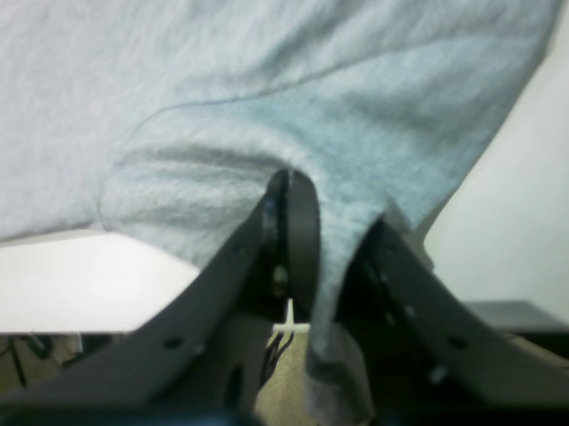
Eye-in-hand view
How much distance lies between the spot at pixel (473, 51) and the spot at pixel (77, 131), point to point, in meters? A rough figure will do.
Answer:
0.19 m
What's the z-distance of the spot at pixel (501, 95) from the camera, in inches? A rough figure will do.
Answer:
5 in
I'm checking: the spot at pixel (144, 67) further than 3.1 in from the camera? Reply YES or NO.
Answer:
YES
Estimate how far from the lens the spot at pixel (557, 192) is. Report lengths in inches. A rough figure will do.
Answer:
5 in
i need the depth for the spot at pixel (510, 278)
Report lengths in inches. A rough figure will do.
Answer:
5 in
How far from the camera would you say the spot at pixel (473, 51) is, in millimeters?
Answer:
120 mm
